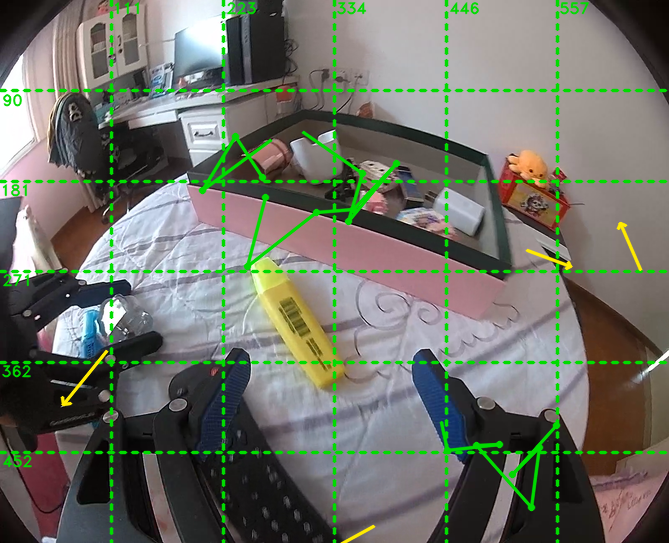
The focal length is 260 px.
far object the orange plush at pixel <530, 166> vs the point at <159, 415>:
the orange plush at pixel <530, 166>
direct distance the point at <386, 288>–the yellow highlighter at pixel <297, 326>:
76 millimetres
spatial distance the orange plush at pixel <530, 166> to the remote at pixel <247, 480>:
1213 millimetres
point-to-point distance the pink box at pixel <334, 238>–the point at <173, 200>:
221 millimetres
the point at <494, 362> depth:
155 millimetres
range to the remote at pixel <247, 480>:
99 millimetres
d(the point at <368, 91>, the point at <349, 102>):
115 millimetres
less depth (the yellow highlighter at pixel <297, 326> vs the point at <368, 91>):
the yellow highlighter at pixel <297, 326>
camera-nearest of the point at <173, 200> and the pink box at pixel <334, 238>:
the pink box at pixel <334, 238>
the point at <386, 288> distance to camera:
195 millimetres
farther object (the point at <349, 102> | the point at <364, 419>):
the point at <349, 102>
